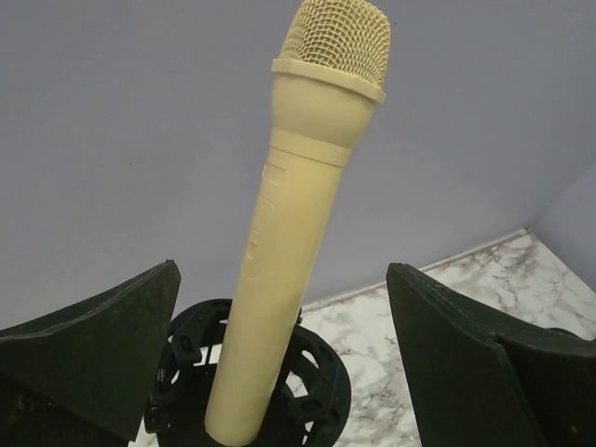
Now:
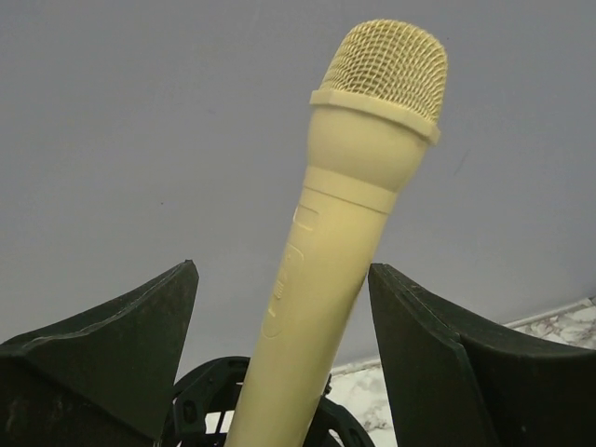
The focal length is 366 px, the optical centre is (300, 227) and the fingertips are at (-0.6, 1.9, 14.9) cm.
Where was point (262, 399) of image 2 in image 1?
[245, 336]
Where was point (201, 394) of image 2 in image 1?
[193, 330]
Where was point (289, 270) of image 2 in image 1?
[262, 220]
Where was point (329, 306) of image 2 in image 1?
[296, 250]
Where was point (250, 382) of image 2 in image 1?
[234, 320]
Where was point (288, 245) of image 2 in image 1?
[259, 198]
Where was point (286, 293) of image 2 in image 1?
[261, 240]
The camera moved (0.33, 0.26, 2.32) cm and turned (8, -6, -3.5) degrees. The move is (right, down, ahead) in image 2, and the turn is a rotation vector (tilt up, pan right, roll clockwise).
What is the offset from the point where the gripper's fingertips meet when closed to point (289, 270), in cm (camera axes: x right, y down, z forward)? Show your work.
In image 1: (262, 220)
Lens distortion: small
With the camera's turn undone = (262, 220) rotated by (-8, 6, 3.5) degrees = (299, 270)
Shift in x = 299 - 289 = 10 px
Pixels from centre = 299 - 300 = -1 px
Depth = (focal length * move right - pixels from centre * move ahead) / shift = (366 * 0.33 - (-1) * 2.32) / 10 = (120.78 - (-2.32)) / 10 = 123.1 / 10 = 12.3 cm
Right of the camera = (x - centre x) * depth / focal length = (289 - 300) * 12.3 / 366 = -0.4 cm
Down from the camera = (y - centre y) * depth / focal length = (270 - 227) * 12.3 / 366 = 1.4 cm
Offset = (right, down, depth) - fingertips = (-0.4, 1.4, 12.3) - (-0.6, 1.9, 14.9) = (0.2, -0.5, -2.6) cm
Is that point where the fingertips would close? no
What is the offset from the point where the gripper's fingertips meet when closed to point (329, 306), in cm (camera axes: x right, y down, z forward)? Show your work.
In image 1: (296, 250)
Lens distortion: small
With the camera's turn undone = (296, 250) rotated by (-8, 6, 3.5) degrees = (332, 303)
Shift in x = 332 - 329 = 3 px, too small to triangulate
Depth by eye ≈ 13.1 cm
Right of the camera = (x - centre x) * depth / focal length = (329 - 300) * 13.1 / 366 = 1.0 cm
Down from the camera = (y - centre y) * depth / focal length = (306 - 227) * 13.1 / 366 = 2.8 cm
Offset = (right, down, depth) - fingertips = (1.0, 2.8, 13.1) - (-0.6, 1.9, 14.9) = (1.6, 0.9, -1.8) cm
Is that point where the fingertips would close? yes
